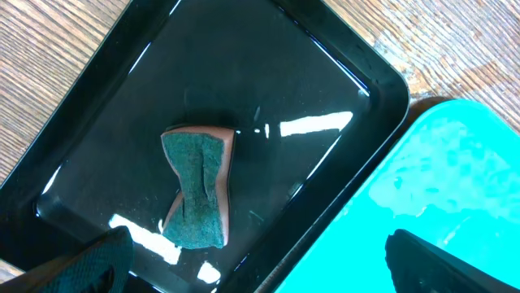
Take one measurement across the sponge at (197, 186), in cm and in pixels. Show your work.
True size ≈ 9.7 cm
Edge pixels: (197, 126), (197, 248)
Size in pixels = 248 - 126 = 122 px
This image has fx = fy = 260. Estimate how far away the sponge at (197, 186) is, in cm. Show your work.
Distance = focal length * true size / size in pixels = 260 * 9.7 / 122 = 20.7 cm
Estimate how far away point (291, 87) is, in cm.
21.4
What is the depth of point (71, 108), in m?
0.180
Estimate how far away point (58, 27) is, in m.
0.195
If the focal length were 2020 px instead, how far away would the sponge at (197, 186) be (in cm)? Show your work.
Distance = focal length * true size / size in pixels = 2020 * 9.7 / 122 = 160.6 cm
